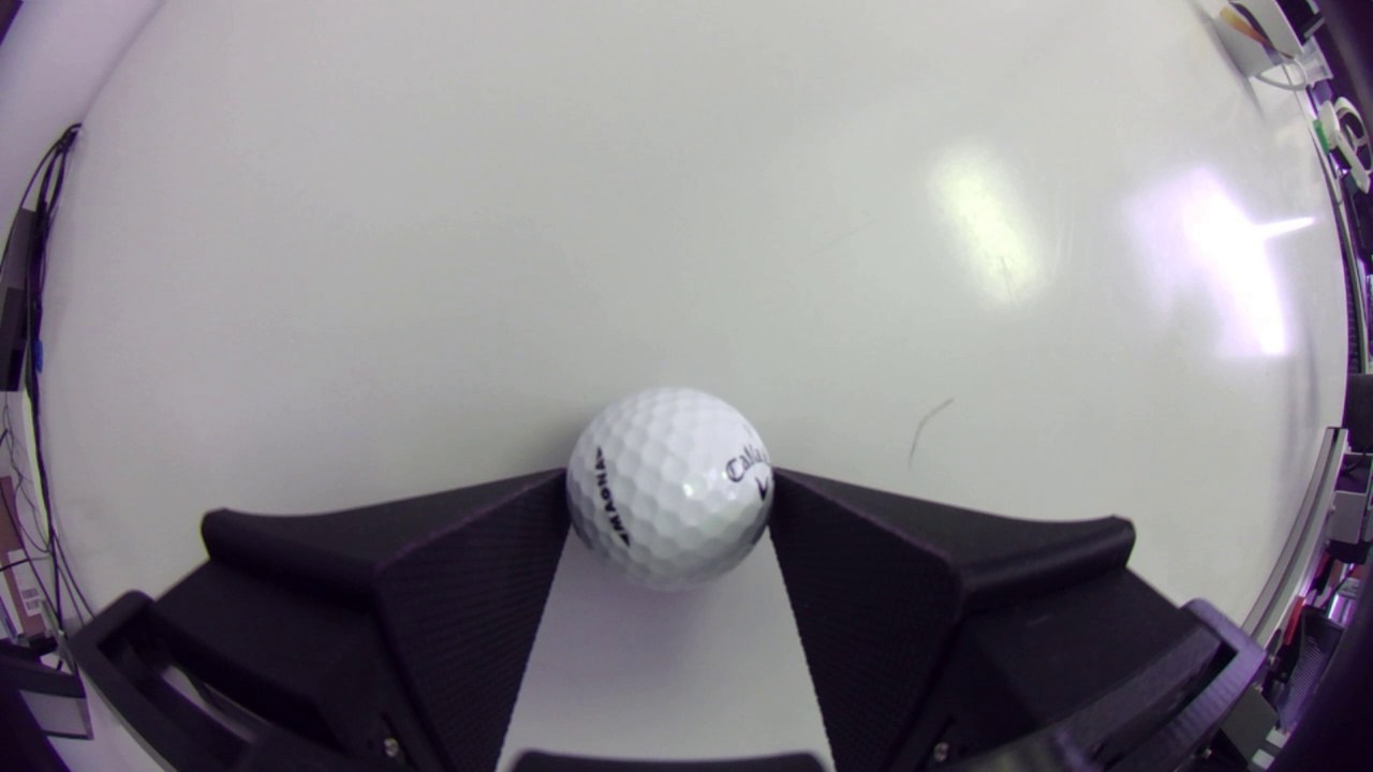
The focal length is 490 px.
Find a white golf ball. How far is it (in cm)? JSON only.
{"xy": [669, 468], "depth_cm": 10.5}
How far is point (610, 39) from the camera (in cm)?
13.1
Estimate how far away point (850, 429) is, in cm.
12.2
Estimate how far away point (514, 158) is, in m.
0.130
